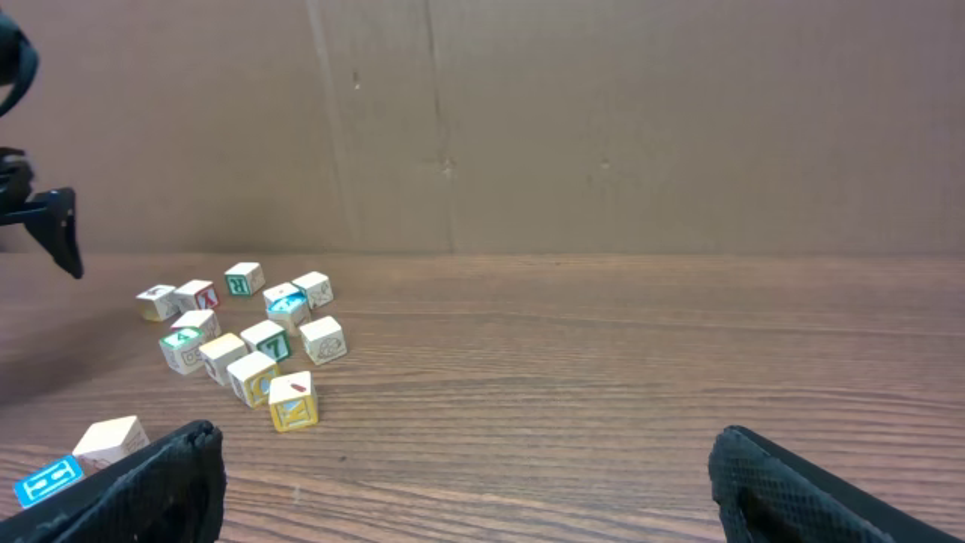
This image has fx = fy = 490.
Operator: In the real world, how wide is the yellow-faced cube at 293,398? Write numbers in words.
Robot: Three centimetres
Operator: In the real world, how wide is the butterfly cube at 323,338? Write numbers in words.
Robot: Three centimetres
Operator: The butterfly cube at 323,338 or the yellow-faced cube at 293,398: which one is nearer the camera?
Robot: The yellow-faced cube
